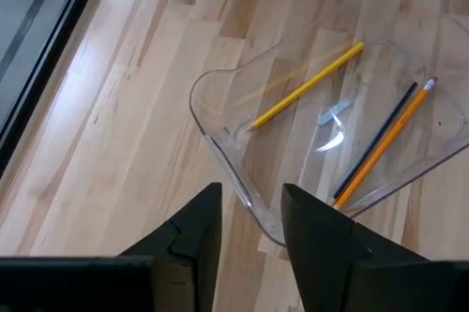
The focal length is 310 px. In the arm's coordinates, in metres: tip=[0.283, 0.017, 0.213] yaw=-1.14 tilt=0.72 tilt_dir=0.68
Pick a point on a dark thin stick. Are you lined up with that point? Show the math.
Dark thin stick: at (413, 86)
Going straight down, the gripper lands at: (285, 235)
Offset right in the image ≈ 0.152 m
Offset up in the image ≈ 0.159 m
Image right, in the arm's axes = (cos(yaw), sin(yaw)) = (cos(-1.14), sin(-1.14)) = (0.418, -0.909)
Image up, in the arm's axes = (-sin(yaw), cos(yaw)) = (0.909, 0.418)
Move = offset right · image right + offset up · image up = 0.152 · (0.418, -0.909) + 0.159 · (0.909, 0.418) = (0.208, -0.072) m
New position = tip + move = (0.283, 0.017) + (0.208, -0.072) = (0.491, -0.055) m
Distance to move = √(0.208² + (-0.072)²) = 0.220 m
Lined up (within 0.02 m)? 0.220 ≥ 0.02, so no
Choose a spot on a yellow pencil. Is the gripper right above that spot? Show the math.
Yellow pencil: at (278, 109)
Going straight down, the gripper lands at: (285, 235)
Offset right in the image ≈ 0.001 m
Offset up in the image ≈ 0.145 m
Image right, in the arm's axes = (cos(yaw), sin(yaw)) = (cos(-1.14), sin(-1.14)) = (0.418, -0.909)
Image up, in the arm's axes = (-sin(yaw), cos(yaw)) = (0.909, 0.418)
Move = offset right · image right + offset up · image up = 0.001 · (0.418, -0.909) + 0.145 · (0.909, 0.418) = (0.132, 0.060) m
New position = tip + move = (0.283, 0.017) + (0.132, 0.060) = (0.415, 0.077) m
Distance to move = √(0.132² + 0.060²) = 0.145 m
Lined up (within 0.02 m)? 0.145 ≥ 0.02, so no
